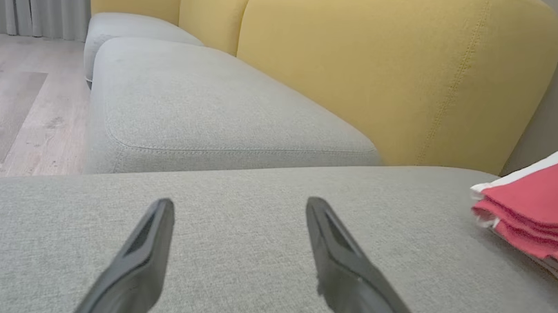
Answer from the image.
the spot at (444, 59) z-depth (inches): 26.9
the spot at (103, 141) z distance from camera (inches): 20.3
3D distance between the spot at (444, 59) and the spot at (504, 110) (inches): 7.1
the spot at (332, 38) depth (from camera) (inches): 38.1
